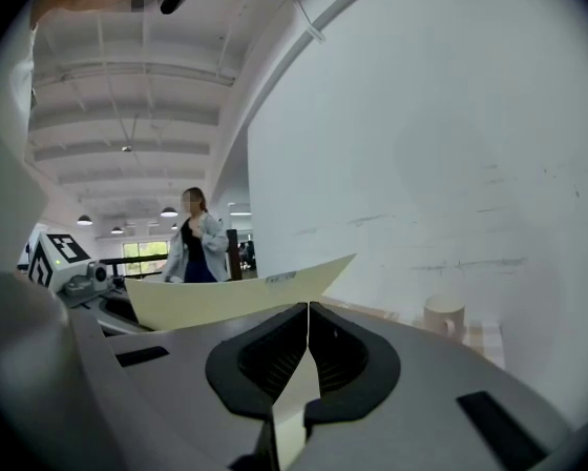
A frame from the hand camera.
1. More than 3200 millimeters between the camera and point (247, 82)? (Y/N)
N
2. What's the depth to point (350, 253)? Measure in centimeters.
about 51.8 centimeters
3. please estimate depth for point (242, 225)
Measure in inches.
about 196.7 inches
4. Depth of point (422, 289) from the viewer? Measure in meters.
about 0.325 meters
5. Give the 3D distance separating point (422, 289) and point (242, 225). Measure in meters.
about 5.101 meters
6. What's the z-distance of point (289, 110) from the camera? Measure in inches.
about 29.5 inches
